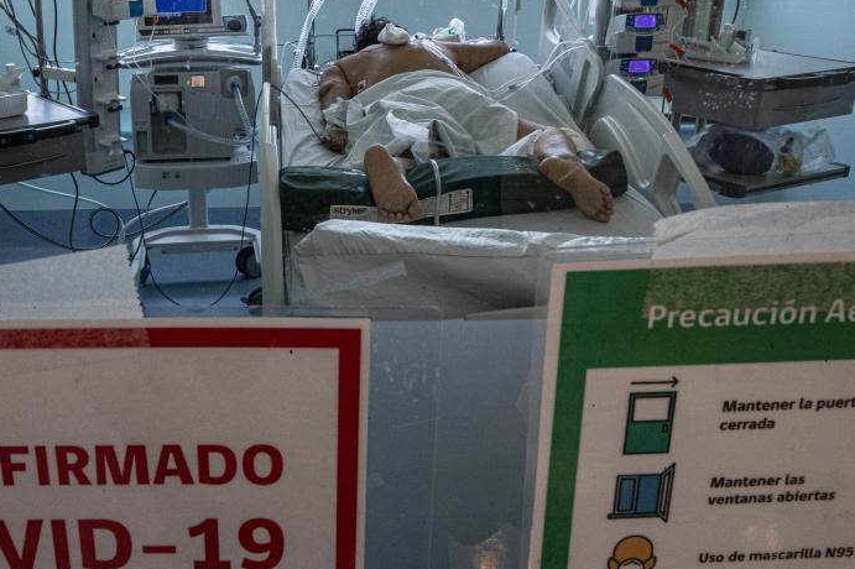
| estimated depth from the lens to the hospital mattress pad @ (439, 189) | 340 cm |
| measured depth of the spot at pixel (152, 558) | 175 cm |
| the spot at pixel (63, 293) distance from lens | 170 cm |
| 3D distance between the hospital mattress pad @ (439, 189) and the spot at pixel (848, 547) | 180 cm |
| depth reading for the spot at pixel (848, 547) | 176 cm |
